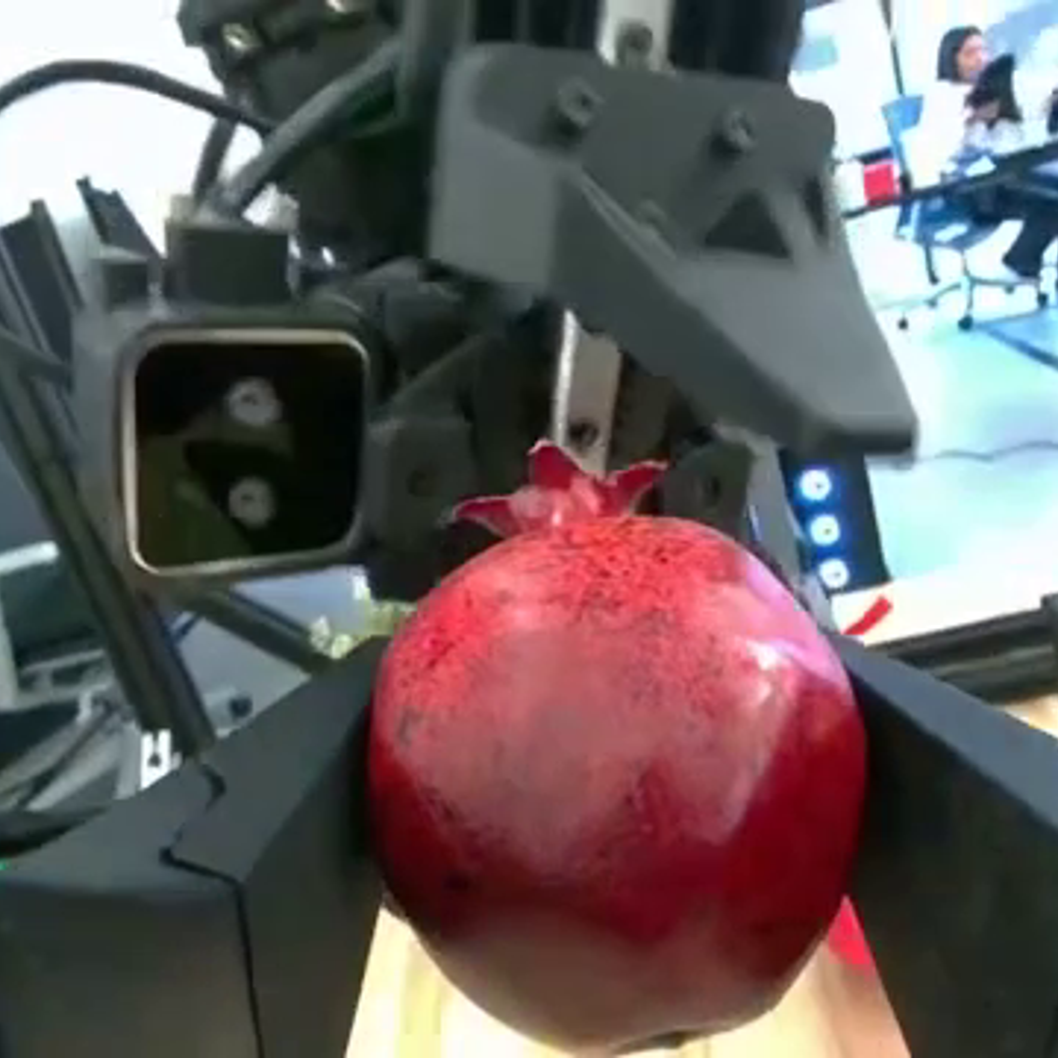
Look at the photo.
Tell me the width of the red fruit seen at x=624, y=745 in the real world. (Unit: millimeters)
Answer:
43 mm.
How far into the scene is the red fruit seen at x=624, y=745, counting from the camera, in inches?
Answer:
2.8 in.
